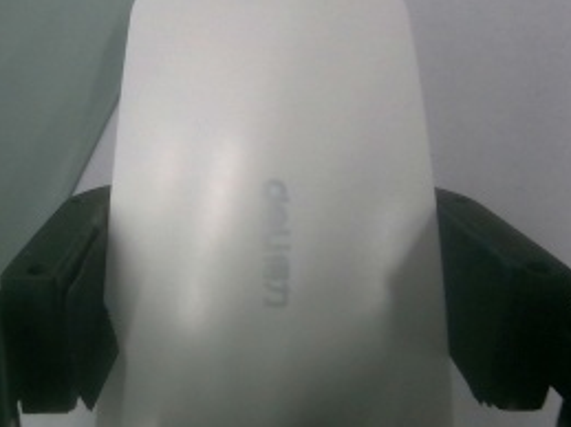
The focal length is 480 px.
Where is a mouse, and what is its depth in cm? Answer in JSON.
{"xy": [274, 302], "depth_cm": 8.1}
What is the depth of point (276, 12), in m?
0.088
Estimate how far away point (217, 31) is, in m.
0.088
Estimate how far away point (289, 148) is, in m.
0.084
